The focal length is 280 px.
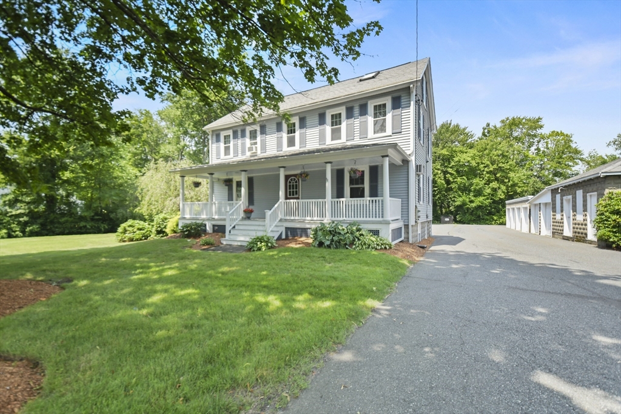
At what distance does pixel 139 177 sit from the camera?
25344 mm

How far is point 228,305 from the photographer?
412cm

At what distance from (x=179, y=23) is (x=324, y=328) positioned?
5.40 metres

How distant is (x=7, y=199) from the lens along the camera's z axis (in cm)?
1802

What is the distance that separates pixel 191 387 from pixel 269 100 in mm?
5263

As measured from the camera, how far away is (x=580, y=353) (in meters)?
2.91

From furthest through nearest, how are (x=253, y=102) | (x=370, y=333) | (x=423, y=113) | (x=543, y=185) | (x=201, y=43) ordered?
1. (x=543, y=185)
2. (x=423, y=113)
3. (x=253, y=102)
4. (x=201, y=43)
5. (x=370, y=333)

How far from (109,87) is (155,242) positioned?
28.3 ft

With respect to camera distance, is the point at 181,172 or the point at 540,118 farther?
the point at 540,118

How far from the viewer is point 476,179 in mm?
33875

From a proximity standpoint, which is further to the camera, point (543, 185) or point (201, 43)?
point (543, 185)

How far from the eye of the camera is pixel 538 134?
37156 mm

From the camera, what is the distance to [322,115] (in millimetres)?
13203

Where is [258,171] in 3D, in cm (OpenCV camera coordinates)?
(-266, -180, 1423)

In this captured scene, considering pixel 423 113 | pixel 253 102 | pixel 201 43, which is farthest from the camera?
pixel 423 113

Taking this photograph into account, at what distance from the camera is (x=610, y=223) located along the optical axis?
10461 millimetres

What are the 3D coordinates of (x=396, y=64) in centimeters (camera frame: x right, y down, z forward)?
(448, -743, 1449)

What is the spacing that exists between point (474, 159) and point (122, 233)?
37.1 meters

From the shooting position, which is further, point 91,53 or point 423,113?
point 423,113

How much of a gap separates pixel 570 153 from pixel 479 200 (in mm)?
14472

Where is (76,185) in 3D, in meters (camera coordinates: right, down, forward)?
(-14.95, -1.40, 17.77)

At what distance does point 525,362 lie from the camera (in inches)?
107

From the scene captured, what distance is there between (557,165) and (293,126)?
37.9m
